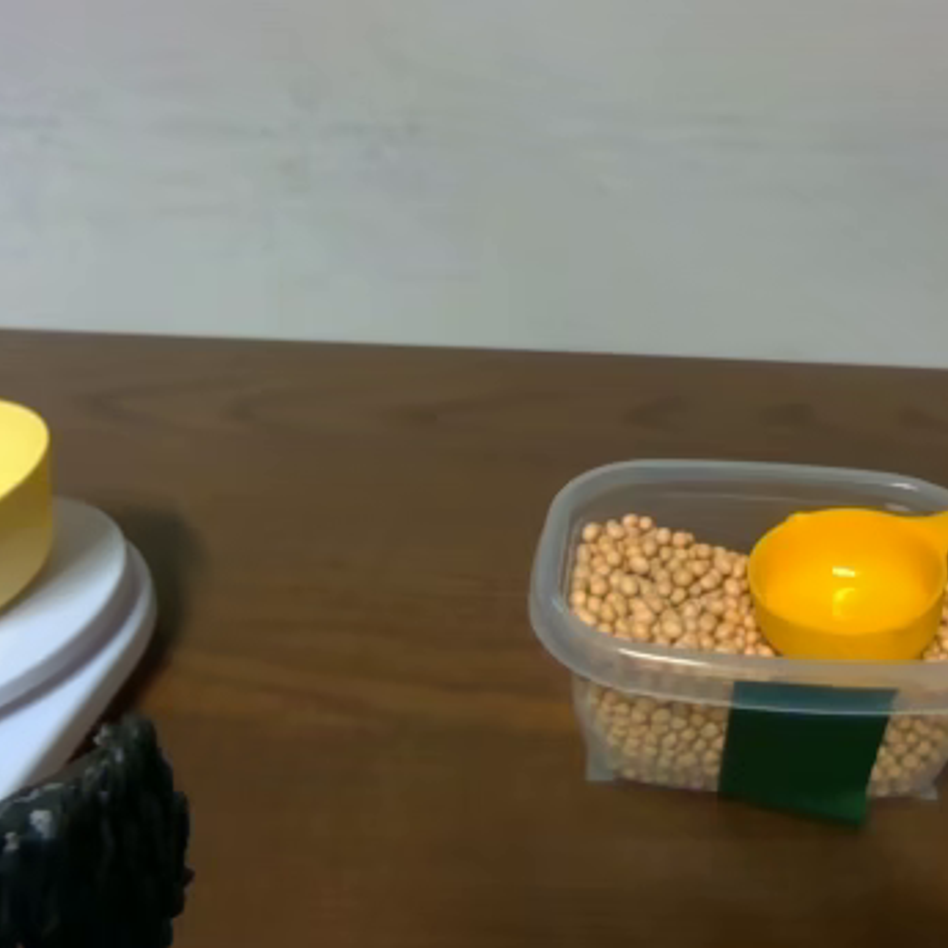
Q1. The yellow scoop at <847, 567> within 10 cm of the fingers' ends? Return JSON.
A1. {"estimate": false}

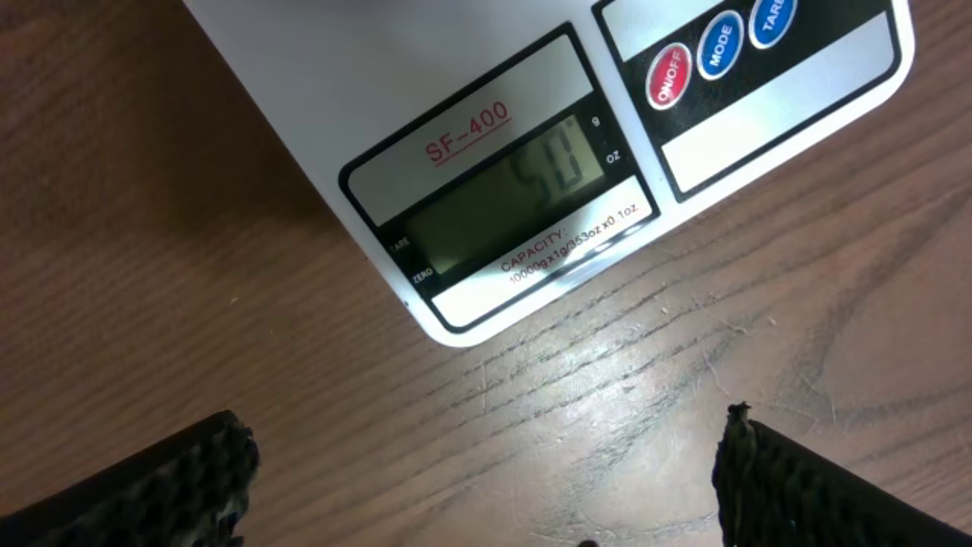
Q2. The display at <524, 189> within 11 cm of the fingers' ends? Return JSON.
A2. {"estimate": true}

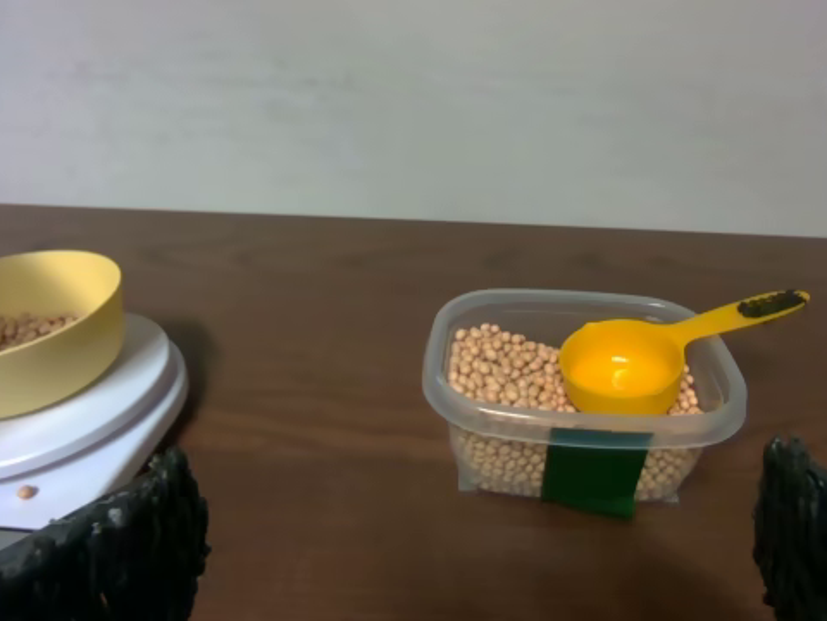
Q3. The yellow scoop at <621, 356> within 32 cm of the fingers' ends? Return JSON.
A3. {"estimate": true}

